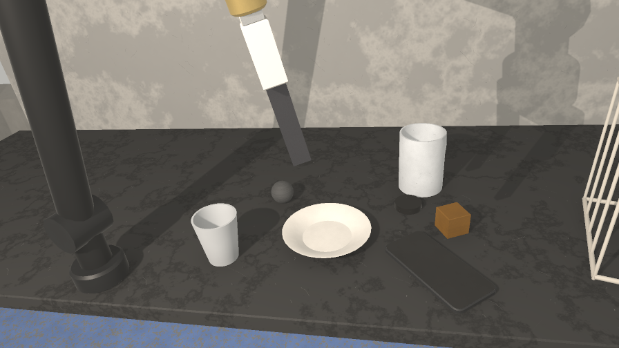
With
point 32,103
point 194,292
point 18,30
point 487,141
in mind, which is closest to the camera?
point 18,30

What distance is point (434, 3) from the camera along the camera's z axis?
943 millimetres

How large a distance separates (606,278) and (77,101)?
135.1 cm

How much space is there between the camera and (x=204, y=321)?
1.917 ft

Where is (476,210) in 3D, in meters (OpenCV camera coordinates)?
(0.292, 0.063, 0.722)

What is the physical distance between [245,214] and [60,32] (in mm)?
824

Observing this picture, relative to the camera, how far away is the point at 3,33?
426 mm

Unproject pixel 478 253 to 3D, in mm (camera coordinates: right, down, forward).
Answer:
(257, 121, 629)

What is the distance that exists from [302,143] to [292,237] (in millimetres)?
388

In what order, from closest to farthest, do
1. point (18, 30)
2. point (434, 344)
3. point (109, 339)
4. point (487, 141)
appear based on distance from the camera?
point (18, 30) → point (434, 344) → point (487, 141) → point (109, 339)

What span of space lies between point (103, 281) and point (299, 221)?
1.042 feet

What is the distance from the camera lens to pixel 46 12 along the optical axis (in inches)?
17.05

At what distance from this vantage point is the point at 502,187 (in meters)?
0.78

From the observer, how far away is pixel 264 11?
1.02 m

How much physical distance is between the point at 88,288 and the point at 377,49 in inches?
31.46

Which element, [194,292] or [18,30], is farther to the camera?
[194,292]

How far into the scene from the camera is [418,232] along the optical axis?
0.67 metres

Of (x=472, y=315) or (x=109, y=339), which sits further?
(x=109, y=339)

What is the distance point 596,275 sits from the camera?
1.833ft

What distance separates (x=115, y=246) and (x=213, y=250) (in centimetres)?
17.0

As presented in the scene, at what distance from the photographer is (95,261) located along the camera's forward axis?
0.62 metres

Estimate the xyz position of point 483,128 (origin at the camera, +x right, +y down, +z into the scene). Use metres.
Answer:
(0.421, -0.110, 1.000)
